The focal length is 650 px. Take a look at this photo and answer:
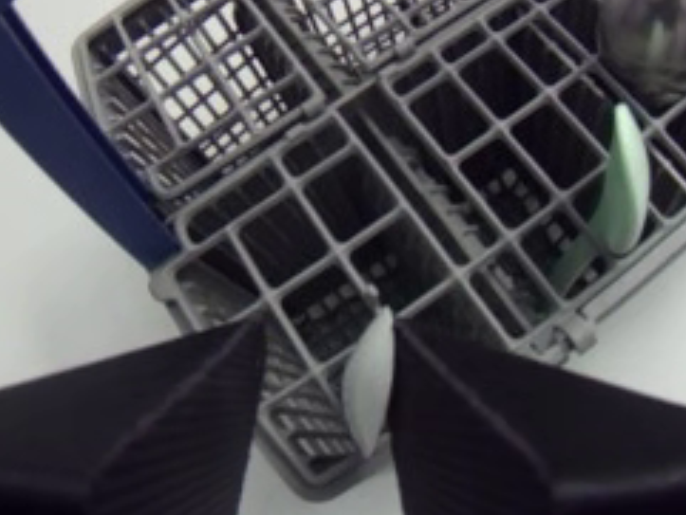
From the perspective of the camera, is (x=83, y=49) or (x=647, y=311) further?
(x=647, y=311)

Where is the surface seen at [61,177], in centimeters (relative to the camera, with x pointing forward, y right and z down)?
(10.7, -5.0, -1.3)

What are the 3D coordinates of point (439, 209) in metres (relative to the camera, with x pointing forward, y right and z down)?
(0.138, 0.021, -0.010)

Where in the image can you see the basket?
[288, 103]

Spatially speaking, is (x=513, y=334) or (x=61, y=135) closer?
(x=61, y=135)

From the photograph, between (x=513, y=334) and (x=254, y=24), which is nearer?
(x=513, y=334)

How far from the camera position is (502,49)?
5.59 inches

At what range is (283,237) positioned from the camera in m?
0.150

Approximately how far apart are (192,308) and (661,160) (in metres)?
0.108

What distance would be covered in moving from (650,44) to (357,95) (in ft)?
0.221

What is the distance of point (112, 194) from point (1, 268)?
0.741 ft

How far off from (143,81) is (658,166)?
0.133 m

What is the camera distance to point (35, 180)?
313 mm

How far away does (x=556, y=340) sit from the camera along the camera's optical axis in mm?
123

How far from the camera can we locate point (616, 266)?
12.2 cm

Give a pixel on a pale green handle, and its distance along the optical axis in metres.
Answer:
[616,180], 0.107 metres

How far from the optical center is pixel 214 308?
0.476ft

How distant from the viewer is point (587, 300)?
0.122m

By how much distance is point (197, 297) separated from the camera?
0.468 feet

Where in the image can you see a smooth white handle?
(368, 388)
